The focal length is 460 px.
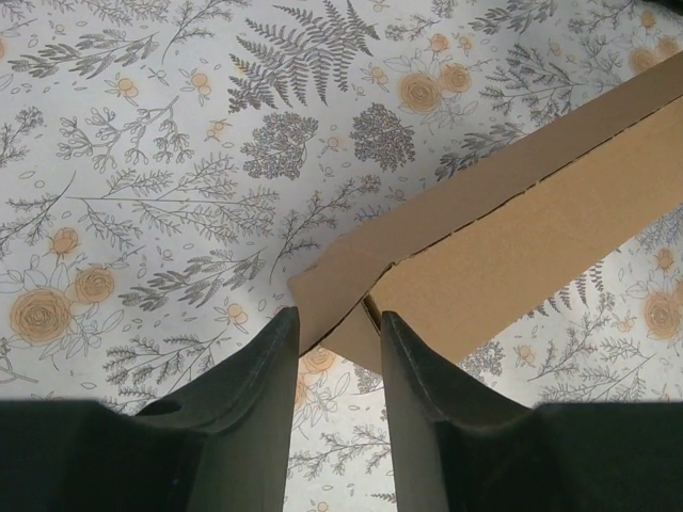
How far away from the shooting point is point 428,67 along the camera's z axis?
1.407 feet

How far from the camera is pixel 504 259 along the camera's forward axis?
20.2cm

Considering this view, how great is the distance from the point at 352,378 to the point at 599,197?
0.23 m

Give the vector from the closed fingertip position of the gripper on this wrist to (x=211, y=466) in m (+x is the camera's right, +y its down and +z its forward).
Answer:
(-0.016, 0.005, -0.095)

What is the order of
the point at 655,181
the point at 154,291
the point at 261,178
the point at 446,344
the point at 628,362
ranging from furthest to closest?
the point at 628,362
the point at 261,178
the point at 154,291
the point at 655,181
the point at 446,344

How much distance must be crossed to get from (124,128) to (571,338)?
42.3cm

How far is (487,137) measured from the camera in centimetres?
42.8

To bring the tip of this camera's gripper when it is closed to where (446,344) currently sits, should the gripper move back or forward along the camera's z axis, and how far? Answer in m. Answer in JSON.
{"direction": "forward", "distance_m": 0.045}

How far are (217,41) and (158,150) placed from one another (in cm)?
11.0

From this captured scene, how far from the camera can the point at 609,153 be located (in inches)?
8.68

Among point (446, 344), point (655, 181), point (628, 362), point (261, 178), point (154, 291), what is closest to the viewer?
point (446, 344)

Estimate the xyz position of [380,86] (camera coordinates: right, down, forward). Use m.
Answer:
(0.035, -0.153, 0.416)

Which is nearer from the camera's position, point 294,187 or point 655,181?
point 655,181

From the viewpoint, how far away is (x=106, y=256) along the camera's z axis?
347 mm

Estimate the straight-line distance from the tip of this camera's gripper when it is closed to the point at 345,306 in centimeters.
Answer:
0.5

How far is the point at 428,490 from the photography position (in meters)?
0.07

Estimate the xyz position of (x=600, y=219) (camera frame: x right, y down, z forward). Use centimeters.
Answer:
(12.5, -1.8, 21.8)

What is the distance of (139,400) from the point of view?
335 millimetres

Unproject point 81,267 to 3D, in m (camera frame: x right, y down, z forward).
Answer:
(-0.194, 0.008, 0.343)

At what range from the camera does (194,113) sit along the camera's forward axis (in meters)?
0.38

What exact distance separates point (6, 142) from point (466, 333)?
362 mm

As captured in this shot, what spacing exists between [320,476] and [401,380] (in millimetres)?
293

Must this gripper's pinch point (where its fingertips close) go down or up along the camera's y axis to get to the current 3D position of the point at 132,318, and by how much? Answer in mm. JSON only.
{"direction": "down", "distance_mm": 26}

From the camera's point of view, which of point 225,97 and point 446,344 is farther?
point 225,97

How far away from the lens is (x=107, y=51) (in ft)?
1.23

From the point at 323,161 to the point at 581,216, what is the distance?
228mm

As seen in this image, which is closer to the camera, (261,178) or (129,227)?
(129,227)
